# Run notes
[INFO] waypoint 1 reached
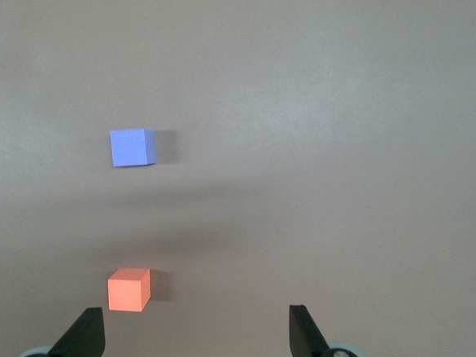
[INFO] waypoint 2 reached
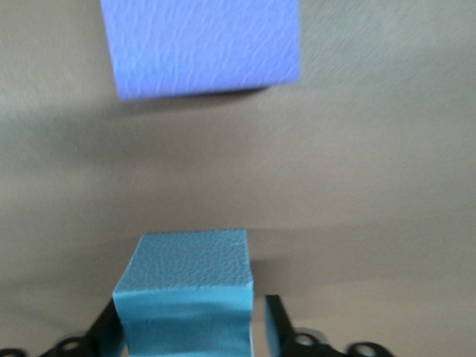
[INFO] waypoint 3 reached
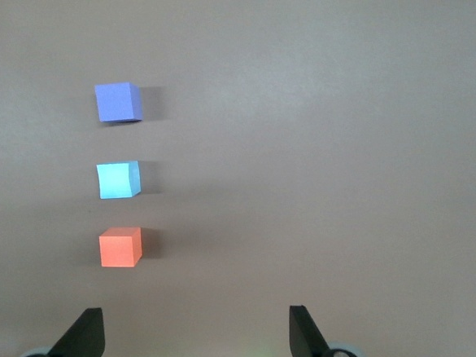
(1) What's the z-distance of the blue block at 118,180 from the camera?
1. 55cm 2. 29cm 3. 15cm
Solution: 1
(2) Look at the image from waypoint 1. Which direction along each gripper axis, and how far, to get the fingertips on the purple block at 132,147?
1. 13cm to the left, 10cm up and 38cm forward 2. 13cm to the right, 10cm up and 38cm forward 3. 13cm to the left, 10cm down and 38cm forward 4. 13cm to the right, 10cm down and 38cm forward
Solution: 1
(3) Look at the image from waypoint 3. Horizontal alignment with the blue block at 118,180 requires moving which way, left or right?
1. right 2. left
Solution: 2
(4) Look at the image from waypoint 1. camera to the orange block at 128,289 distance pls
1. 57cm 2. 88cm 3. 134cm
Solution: 1
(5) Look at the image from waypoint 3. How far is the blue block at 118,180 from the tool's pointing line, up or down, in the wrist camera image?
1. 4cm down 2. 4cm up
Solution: 2
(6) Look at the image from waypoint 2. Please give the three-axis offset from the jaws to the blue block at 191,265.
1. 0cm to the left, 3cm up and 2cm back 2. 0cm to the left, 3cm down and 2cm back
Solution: 1
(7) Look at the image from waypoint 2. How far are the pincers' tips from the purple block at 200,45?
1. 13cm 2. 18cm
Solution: 1
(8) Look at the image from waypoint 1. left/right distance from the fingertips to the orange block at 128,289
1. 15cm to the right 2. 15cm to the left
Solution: 2
